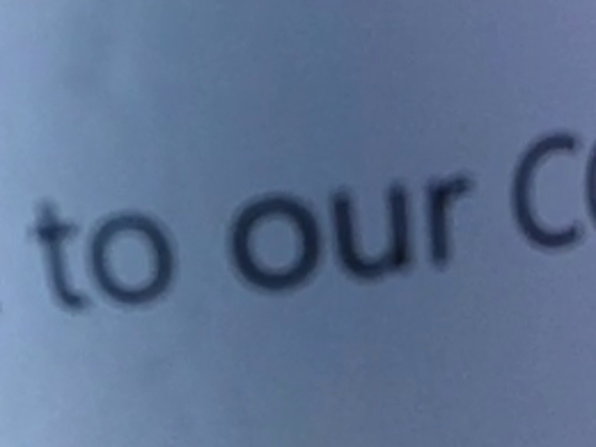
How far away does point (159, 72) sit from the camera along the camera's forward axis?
1.63 inches

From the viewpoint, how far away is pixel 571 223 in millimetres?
45

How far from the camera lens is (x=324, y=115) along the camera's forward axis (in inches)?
1.66

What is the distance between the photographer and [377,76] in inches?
1.67

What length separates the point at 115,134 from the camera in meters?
0.042

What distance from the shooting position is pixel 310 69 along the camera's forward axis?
1.65 inches

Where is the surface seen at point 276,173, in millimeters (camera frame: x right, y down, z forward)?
(-1, -3, 42)

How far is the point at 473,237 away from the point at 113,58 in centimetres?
2.3

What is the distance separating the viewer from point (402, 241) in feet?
0.142

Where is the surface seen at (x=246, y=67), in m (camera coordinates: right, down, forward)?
(-0.003, -0.008, 0.042)

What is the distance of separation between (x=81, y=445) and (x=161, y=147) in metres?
0.018

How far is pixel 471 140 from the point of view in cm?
4.3

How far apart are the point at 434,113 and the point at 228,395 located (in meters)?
0.020

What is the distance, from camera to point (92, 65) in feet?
0.136

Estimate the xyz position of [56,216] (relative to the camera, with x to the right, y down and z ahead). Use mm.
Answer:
(-14, 0, 42)
